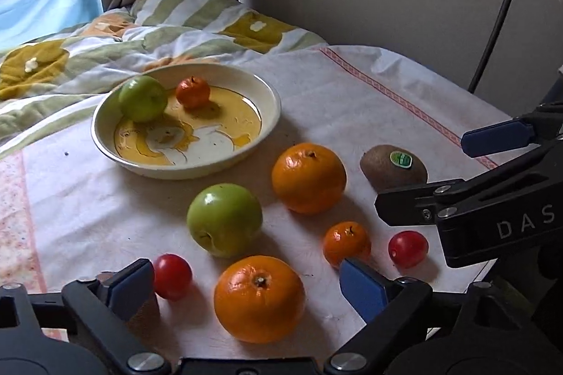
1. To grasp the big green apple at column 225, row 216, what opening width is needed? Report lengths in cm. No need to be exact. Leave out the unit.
5
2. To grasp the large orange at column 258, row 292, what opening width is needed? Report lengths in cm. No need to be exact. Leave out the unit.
6
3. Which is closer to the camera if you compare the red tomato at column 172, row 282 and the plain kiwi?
red tomato
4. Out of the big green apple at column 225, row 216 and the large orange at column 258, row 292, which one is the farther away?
big green apple
